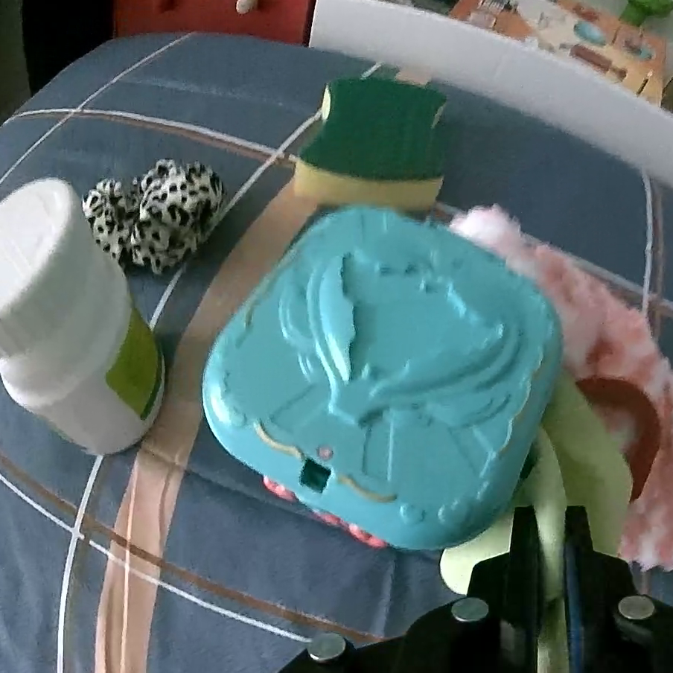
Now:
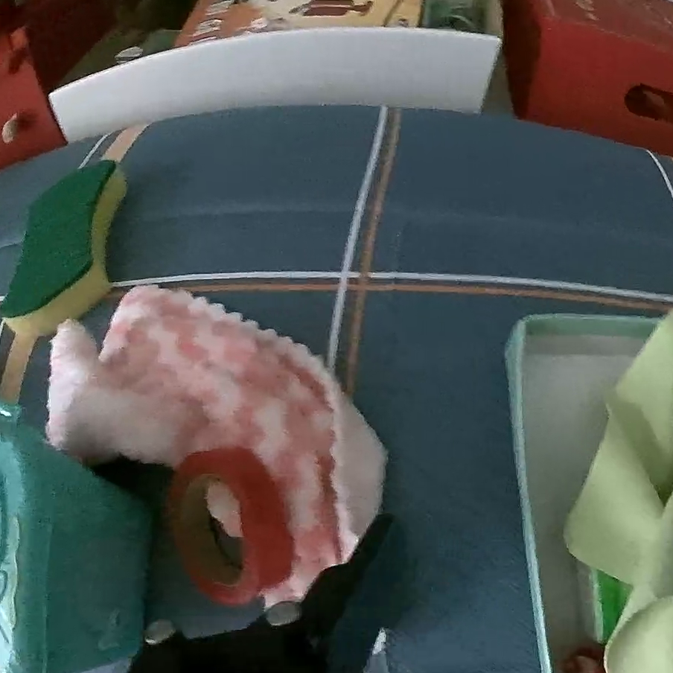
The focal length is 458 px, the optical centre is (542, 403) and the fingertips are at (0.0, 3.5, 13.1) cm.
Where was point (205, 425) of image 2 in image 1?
[607, 357]
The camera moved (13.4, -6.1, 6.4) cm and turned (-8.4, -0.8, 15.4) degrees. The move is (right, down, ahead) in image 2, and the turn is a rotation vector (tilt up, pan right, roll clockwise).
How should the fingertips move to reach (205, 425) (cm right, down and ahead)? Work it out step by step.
In image 1: (607, 357)
Lens distortion: too large to triangulate
Estimated depth ≈ 12.4 cm
Right of the camera ≈ -11.4 cm
Down from the camera ≈ 0.7 cm
From the fingertips = (right, down, depth) − fingertips = (-11.4, 0.7, 12.4) − (0.0, 3.5, 13.1) = (-11.4, -2.8, -0.7) cm
Between the fingers? no
